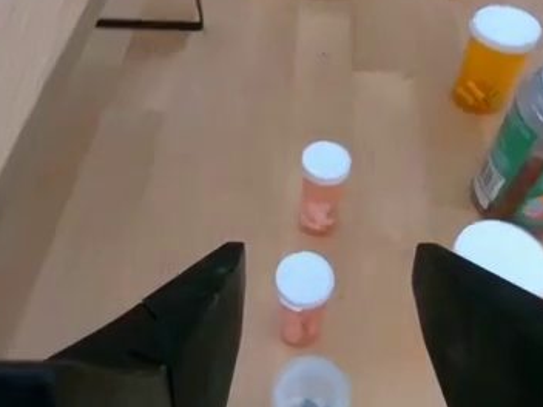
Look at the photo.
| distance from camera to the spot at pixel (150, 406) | 5.9 centimetres |
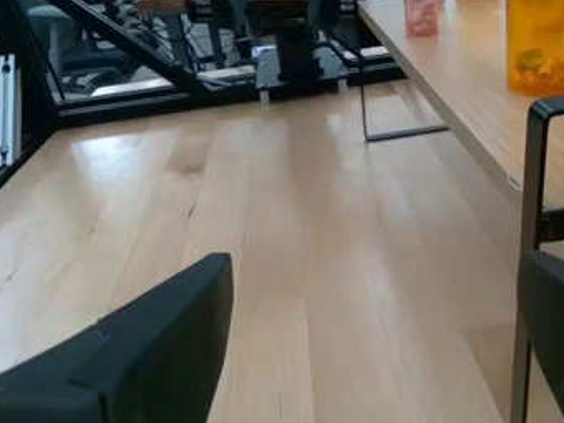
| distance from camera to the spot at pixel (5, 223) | 53.8 centimetres |
